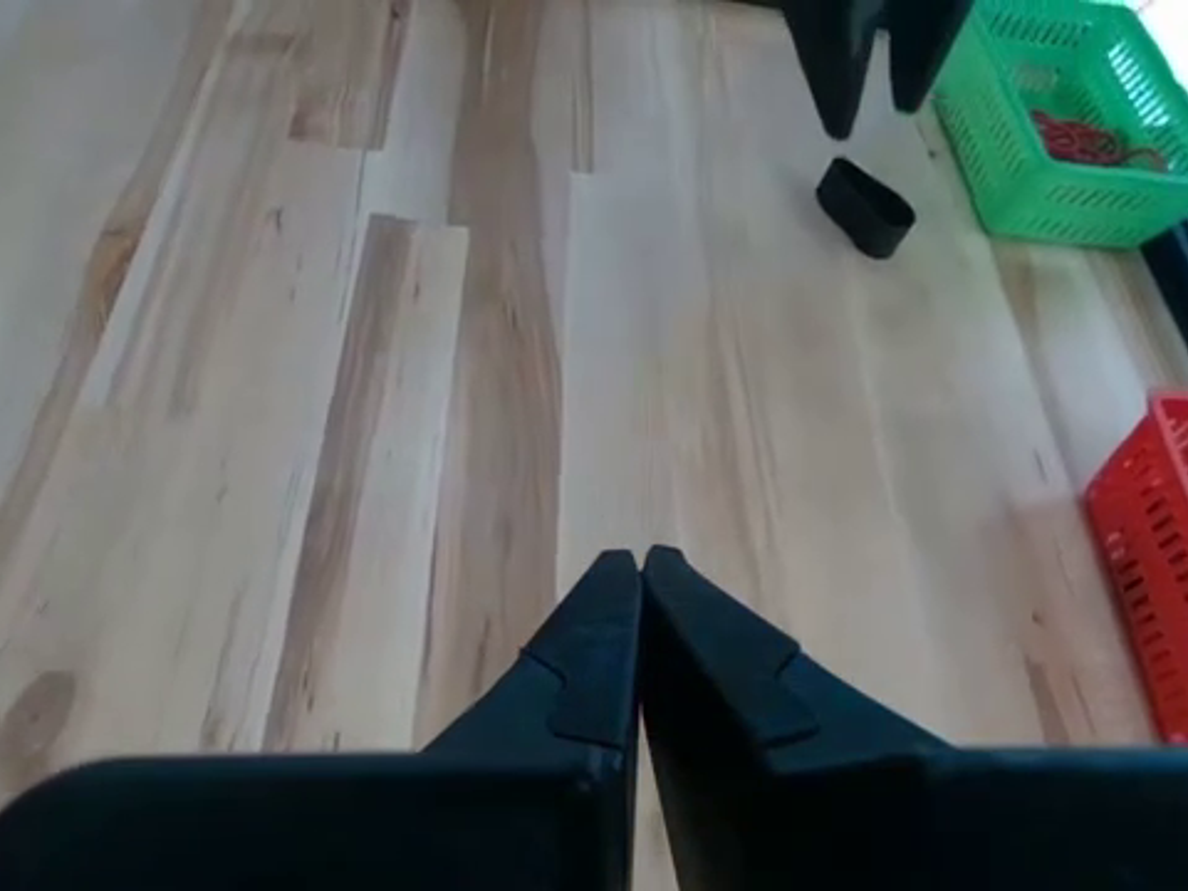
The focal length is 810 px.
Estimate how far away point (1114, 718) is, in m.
0.29
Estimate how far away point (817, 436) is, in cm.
33.4
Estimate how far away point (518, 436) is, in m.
0.31
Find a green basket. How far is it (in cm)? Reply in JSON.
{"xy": [1058, 58], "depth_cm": 47.5}
